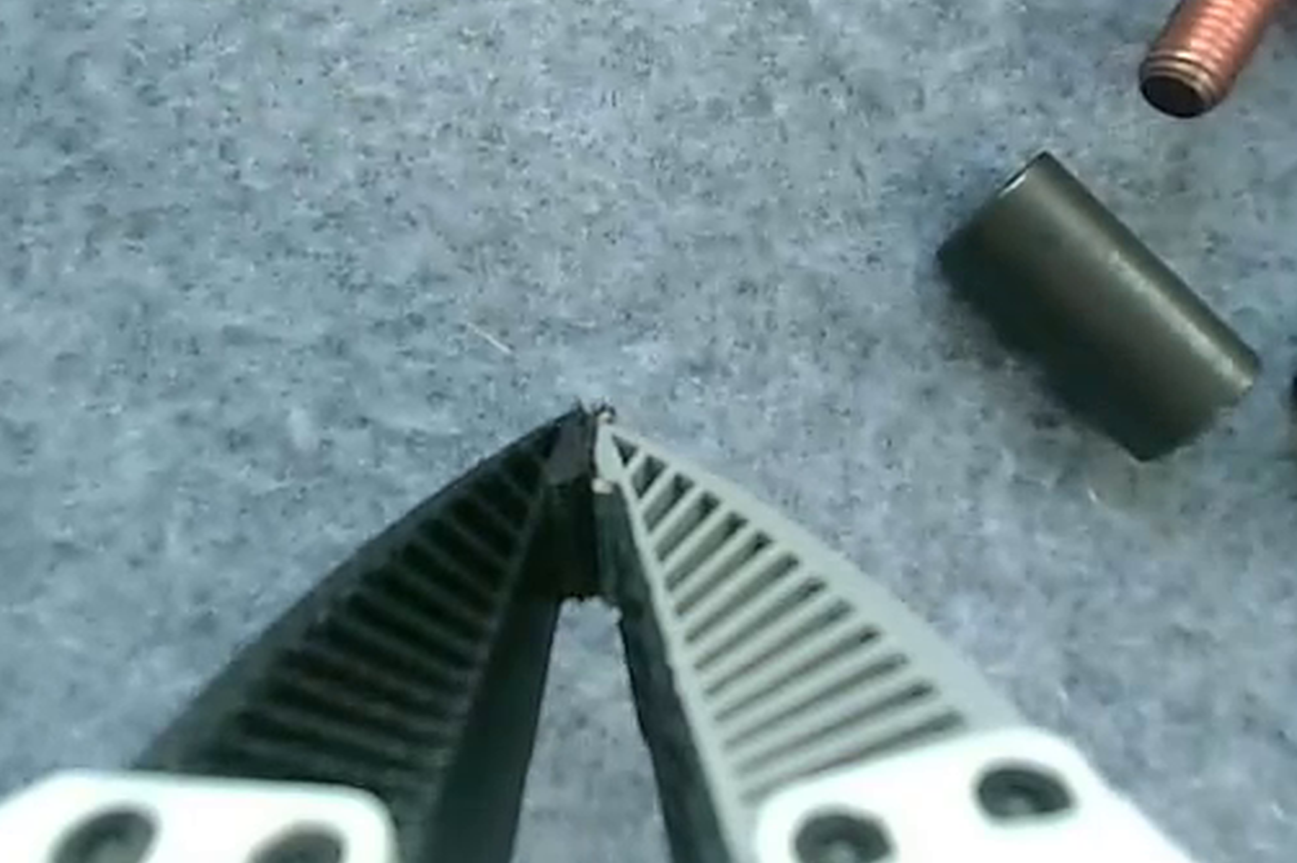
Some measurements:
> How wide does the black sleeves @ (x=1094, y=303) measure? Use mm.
16 mm
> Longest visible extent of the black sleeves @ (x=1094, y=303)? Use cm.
3.3 cm
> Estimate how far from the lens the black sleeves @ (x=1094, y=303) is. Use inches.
5.0 in
